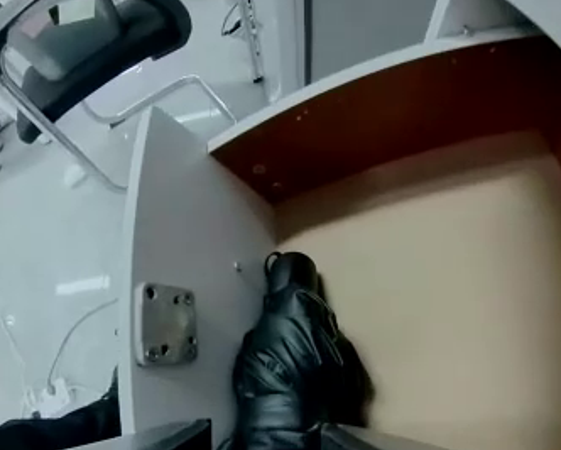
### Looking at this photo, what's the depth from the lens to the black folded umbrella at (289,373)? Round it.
12 cm

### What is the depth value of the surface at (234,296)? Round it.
18 cm

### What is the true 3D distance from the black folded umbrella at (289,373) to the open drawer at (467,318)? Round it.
15 cm

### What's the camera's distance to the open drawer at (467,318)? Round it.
17 cm

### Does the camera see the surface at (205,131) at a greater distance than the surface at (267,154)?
Yes

